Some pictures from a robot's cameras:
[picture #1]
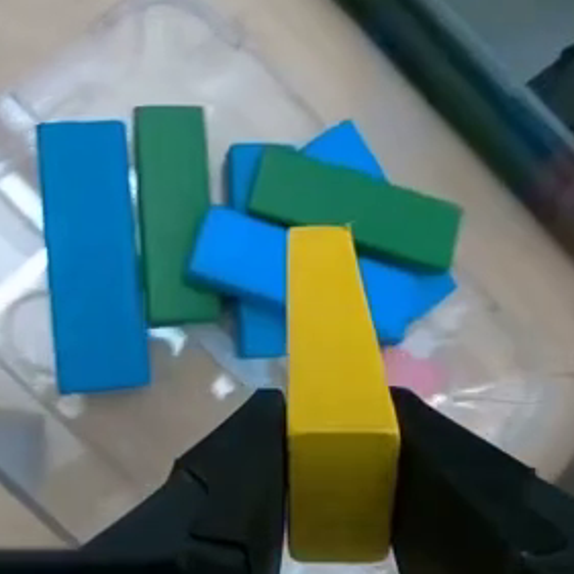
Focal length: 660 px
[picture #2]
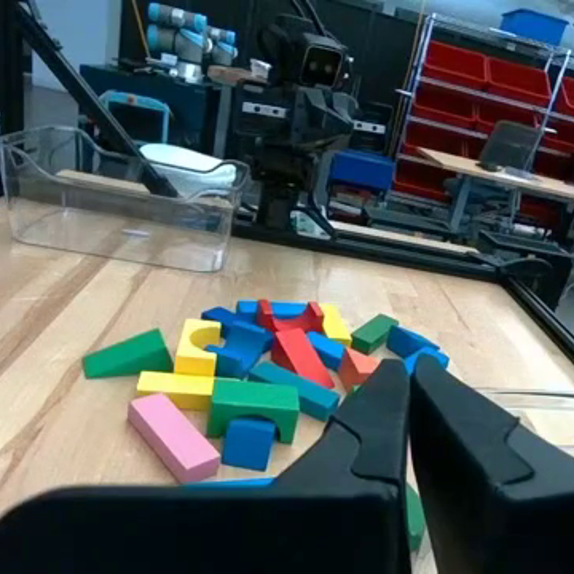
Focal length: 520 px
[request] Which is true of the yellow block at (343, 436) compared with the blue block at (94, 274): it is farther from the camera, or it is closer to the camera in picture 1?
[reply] Closer.
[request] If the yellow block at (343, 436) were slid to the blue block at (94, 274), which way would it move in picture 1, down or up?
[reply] Up.
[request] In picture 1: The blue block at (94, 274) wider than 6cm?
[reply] No.
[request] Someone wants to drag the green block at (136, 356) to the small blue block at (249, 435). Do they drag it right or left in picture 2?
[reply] Right.
